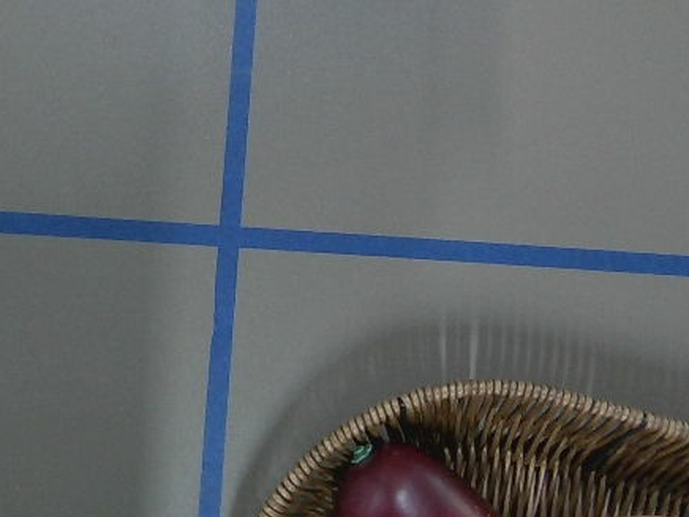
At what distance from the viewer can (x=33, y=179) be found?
13.09 inches

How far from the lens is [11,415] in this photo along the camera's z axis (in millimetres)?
334

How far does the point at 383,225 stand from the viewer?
0.354m

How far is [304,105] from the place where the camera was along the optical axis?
1.139 ft

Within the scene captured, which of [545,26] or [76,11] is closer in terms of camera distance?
[76,11]

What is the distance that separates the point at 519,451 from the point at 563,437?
0.068 feet

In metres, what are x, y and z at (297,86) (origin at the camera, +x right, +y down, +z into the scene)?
(-0.022, -0.083, 0.347)

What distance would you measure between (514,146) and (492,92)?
2.8cm

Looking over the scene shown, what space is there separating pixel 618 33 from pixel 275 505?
275 mm

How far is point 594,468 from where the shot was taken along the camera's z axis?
1.151 ft

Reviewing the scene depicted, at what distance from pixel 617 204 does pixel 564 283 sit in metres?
0.047

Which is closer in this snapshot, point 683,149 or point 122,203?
point 122,203

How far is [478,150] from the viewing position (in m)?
0.358

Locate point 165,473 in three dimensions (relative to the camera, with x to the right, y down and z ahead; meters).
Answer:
(-0.084, 0.101, 0.344)

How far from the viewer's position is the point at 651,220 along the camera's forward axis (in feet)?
1.214

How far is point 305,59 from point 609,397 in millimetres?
219

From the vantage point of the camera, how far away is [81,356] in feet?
1.108

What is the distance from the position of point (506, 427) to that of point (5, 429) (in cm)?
23.0

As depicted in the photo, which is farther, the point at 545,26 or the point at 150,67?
the point at 545,26

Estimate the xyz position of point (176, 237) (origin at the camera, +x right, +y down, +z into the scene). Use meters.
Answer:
(-0.080, -0.010, 0.342)

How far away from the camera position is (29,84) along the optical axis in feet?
1.085
